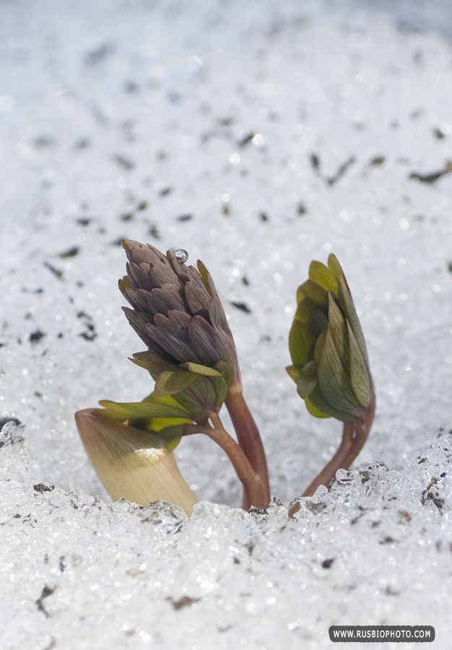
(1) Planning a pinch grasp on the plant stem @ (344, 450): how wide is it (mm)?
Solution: 4
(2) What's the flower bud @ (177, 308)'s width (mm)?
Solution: 17
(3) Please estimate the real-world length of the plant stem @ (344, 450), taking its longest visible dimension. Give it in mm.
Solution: 32
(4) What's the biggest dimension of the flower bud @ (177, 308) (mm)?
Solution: 33
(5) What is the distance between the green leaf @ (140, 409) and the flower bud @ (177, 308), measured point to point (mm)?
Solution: 23
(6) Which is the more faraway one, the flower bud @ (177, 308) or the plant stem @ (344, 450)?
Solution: plant stem
